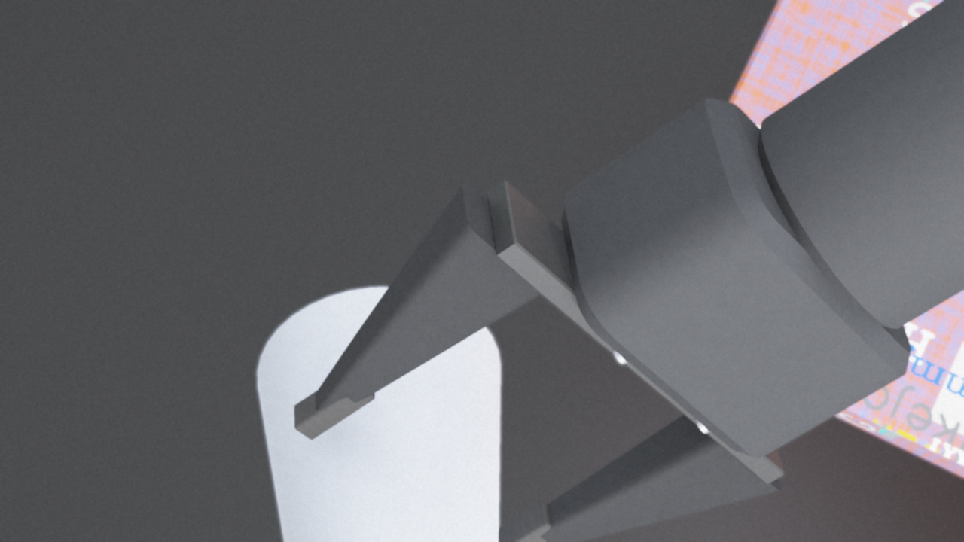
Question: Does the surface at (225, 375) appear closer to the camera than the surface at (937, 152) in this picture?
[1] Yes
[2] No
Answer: [2]

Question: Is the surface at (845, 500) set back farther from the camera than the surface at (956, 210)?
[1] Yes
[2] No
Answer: [1]

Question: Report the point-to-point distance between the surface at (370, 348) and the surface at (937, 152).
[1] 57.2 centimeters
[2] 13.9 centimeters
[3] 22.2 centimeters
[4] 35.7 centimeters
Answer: [2]

